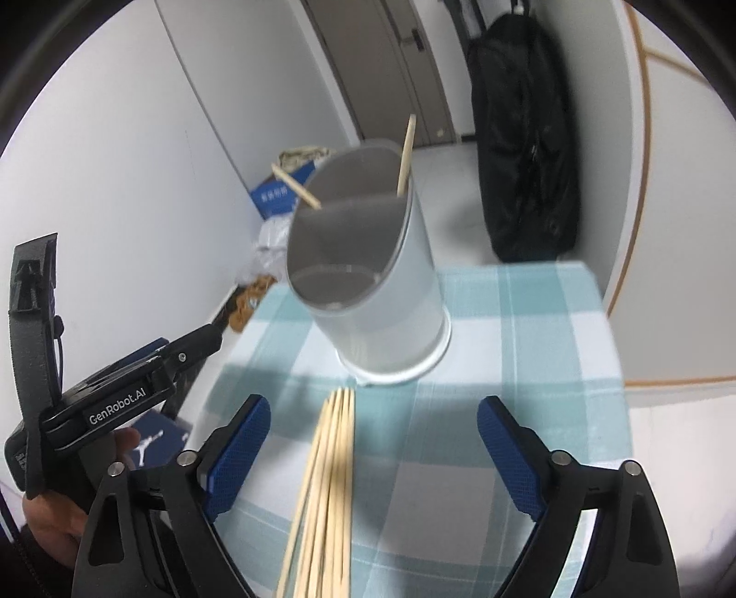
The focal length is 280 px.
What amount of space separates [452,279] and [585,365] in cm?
17.2

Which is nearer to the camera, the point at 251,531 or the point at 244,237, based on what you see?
the point at 251,531

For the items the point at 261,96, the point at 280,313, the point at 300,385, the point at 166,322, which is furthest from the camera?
the point at 261,96

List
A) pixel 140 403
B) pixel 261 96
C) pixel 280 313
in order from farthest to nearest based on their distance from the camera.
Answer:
1. pixel 261 96
2. pixel 280 313
3. pixel 140 403

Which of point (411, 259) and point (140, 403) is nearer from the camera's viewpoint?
point (140, 403)

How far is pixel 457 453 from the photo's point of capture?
7.33 inches

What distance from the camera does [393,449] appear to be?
0.204 metres

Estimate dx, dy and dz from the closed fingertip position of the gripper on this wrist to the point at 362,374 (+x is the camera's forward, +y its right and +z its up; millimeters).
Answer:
(113, -13, -11)

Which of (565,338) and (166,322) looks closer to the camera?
(565,338)

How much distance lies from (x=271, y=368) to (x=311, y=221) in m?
0.176

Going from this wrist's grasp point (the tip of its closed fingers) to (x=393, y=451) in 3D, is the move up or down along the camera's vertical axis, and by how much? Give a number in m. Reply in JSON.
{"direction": "down", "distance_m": 0.066}

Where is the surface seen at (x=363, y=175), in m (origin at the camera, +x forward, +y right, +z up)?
(0.205, -0.010, 0.114)

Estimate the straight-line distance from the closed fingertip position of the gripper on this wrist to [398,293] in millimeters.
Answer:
73

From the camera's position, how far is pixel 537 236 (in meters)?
0.372

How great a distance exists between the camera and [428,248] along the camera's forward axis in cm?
19.8

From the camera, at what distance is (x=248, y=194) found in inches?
48.40

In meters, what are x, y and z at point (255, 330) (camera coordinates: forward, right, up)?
(0.362, -0.164, -0.015)

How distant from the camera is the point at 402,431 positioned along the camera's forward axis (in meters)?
0.214

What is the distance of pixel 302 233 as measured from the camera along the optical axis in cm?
21.8

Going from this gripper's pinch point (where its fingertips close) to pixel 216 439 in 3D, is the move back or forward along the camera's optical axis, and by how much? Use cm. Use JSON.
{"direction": "back", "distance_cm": 5.5}

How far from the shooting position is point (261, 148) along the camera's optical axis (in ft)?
4.191

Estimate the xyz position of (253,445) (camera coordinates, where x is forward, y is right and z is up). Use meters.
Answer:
(0.087, -0.044, -0.045)

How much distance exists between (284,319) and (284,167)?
1.363 metres

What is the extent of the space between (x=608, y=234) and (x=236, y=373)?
1.600 feet

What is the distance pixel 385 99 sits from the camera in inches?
71.99

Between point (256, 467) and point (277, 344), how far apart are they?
0.153 m

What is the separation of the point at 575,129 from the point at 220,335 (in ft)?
1.603
